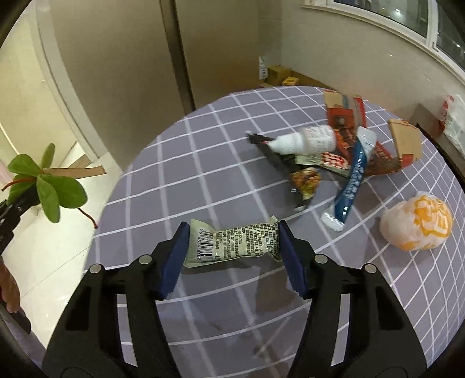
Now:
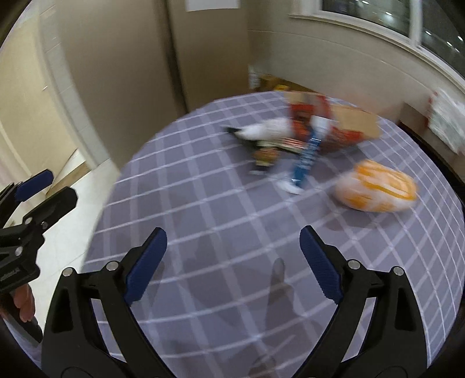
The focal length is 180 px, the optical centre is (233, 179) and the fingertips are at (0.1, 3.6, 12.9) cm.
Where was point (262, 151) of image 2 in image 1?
[304, 175]
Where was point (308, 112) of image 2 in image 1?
[347, 118]
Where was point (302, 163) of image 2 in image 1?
[350, 192]
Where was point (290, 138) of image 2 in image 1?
[330, 153]
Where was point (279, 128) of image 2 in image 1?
[321, 139]
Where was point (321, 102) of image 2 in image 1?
[359, 107]
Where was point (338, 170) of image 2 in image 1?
[379, 196]
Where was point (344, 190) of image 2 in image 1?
[396, 233]
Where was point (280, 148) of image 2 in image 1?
[319, 167]
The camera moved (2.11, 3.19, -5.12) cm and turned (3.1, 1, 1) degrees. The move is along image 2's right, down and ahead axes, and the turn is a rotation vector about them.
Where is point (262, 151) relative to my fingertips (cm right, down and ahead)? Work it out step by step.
Same point in image 1: (304, 175)
Lens distortion: small
With the camera's turn undone = (304, 175) rotated by (-3.1, -1, -1) degrees = (300, 184)
Disparity in x = 300 − 262 = 38 px
Pixels from centre = 300 − 233 = 67 px
Depth = (focal length × move right − pixels from centre × move ahead) / disparity = (180 × 2.11 − 67 × (-5.12)) / 38 = (379.8 − (-343.04)) / 38 = 722.84 / 38 = 19.0 cm
Right of the camera = (x − centre x) × depth / focal length = (262 − 233) × 19.0 / 180 = 3.1 cm
Down from the camera = (y − centre y) × depth / focal length = (151 − 179) × 19.0 / 180 = -3.0 cm
Offset = (right, down, depth) − fingertips = (3.1, -3.0, 19.0) − (0.1, 3.6, 12.9) = (3.0, -6.6, 6.1) cm
Between the fingers? no
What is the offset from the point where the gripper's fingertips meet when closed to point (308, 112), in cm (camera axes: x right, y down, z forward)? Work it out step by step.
Same point in image 1: (347, 118)
Lens distortion: too large to triangulate
Depth ≈ 22.1 cm
Right of the camera ≈ 10.4 cm
Down from the camera ≈ -9.3 cm
Offset = (right, down, depth) − fingertips = (10.4, -9.3, 22.1) − (0.1, 3.6, 12.9) = (10.3, -12.9, 9.2) cm
Between the fingers? no
